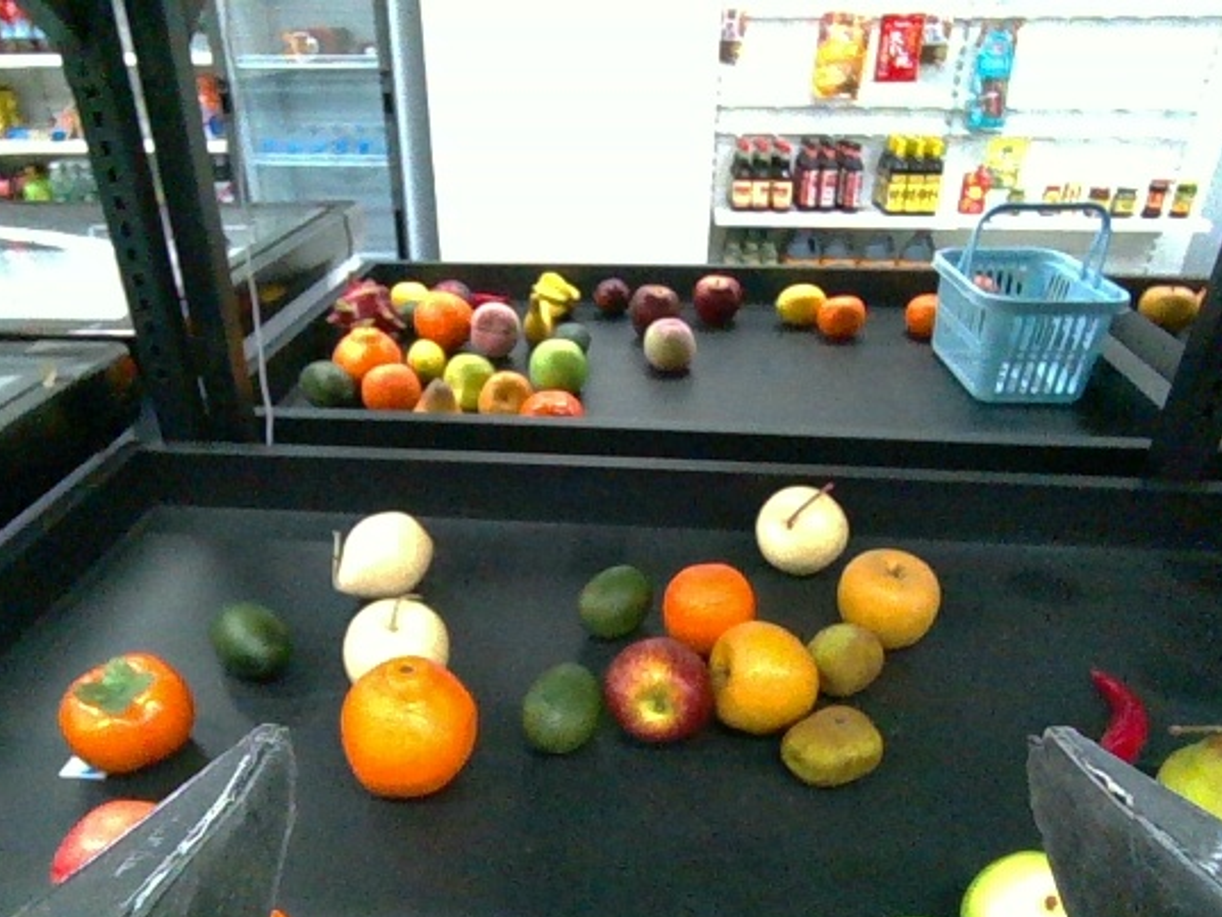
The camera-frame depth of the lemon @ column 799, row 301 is 2010mm.
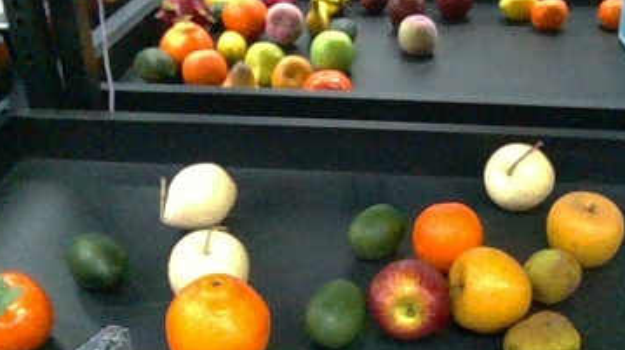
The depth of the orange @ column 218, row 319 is 625mm.
